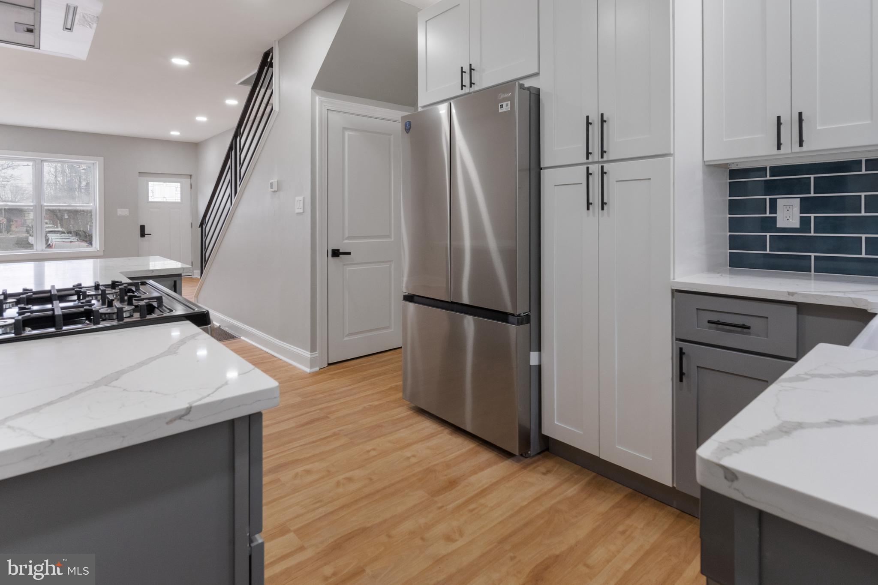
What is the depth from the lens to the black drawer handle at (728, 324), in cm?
151.0
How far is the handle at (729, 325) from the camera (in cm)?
151.0
